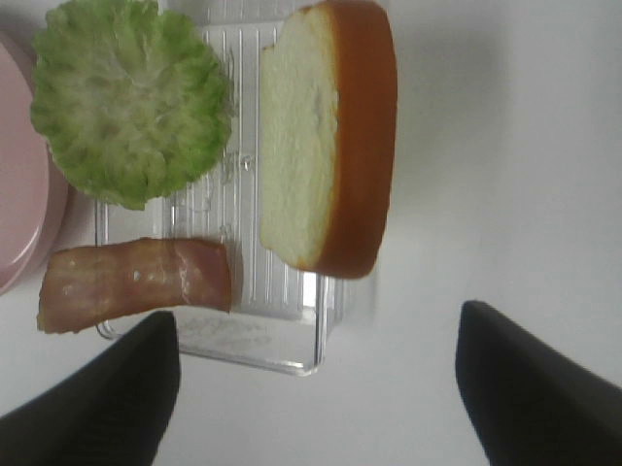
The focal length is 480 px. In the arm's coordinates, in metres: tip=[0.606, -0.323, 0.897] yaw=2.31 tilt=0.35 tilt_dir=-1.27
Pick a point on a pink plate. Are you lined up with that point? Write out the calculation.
Pink plate: at (33, 186)
Where the gripper would land: (354, 273)
Gap right in the picture: about -0.251 m
Gap up in the picture: about -0.002 m
Picture right, in the arm's axes = (cos(yaw), sin(yaw)) = (cos(2.31), sin(2.31)) = (-0.674, 0.739)
Picture up, in the arm's axes = (-sin(yaw), cos(yaw)) = (-0.739, -0.674)
Move = gap right * picture right + gap up * picture up = -0.251 * (-0.674, 0.739) + (-0.002) * (-0.739, -0.674) = (0.171, -0.184) m
Goal = tip + move = (0.606, -0.323) + (0.171, -0.184) = (0.777, -0.507) m
Distance to move = sqrt(0.171^2 + (-0.184)^2) = 0.251 m
Lined up (within 0.02 m)? 0.251 >= 0.02, so no
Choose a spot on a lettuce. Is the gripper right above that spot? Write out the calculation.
Lettuce: at (130, 109)
Where the gripper would land: (354, 273)
Gap right in the picture: about -0.145 m
Gap up in the picture: about 0.053 m
Picture right, in the arm's axes = (cos(yaw), sin(yaw)) = (cos(2.31), sin(2.31)) = (-0.674, 0.739)
Picture up, in the arm's axes = (-sin(yaw), cos(yaw)) = (-0.739, -0.674)
Move = gap right * picture right + gap up * picture up = -0.145 * (-0.674, 0.739) + 0.053 * (-0.739, -0.674) = (0.059, -0.143) m
Goal = tip + move = (0.606, -0.323) + (0.059, -0.143) = (0.665, -0.466) m
Distance to move = sqrt(0.059^2 + (-0.143)^2) = 0.155 m
Lined up (within 0.02 m)? 0.155 >= 0.02, so no
